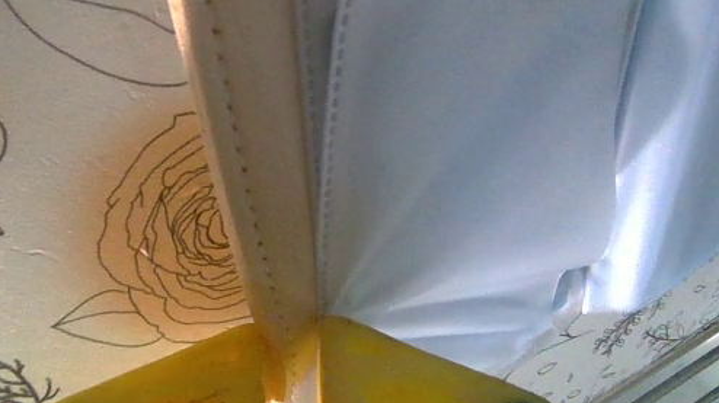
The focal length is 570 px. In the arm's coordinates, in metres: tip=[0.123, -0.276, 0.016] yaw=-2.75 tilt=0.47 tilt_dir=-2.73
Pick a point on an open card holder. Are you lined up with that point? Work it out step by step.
Open card holder: at (242, 125)
Going straight down, the gripper lands at: (293, 347)
Offset right in the image ≈ -0.008 m
Offset up in the image ≈ 0.042 m
Image right, in the arm's axes = (cos(yaw), sin(yaw)) = (cos(-2.75), sin(-2.75)) = (-0.924, -0.382)
Image up, in the arm's axes = (-sin(yaw), cos(yaw)) = (0.382, -0.924)
Move = offset right * image right + offset up * image up = -0.008 * (-0.924, -0.382) + 0.042 * (0.382, -0.924) = (0.023, -0.036) m
Goal = tip + move = (0.123, -0.276) + (0.023, -0.036) = (0.146, -0.312) m
Distance to move = sqrt(0.023^2 + (-0.036)^2) = 0.043 m
Lined up (within 0.02 m)? 0.043 >= 0.02, so no
